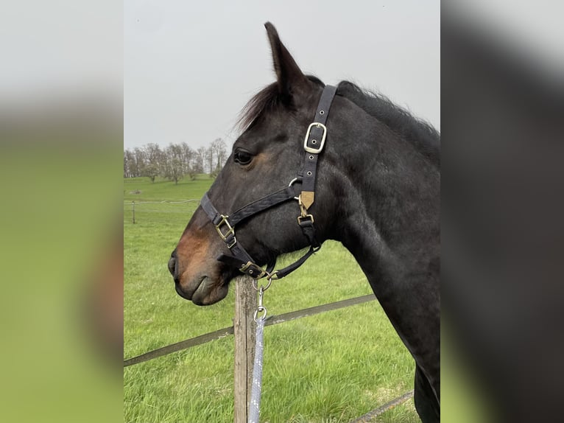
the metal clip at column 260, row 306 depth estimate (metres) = 1.218
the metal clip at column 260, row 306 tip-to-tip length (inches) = 3.3
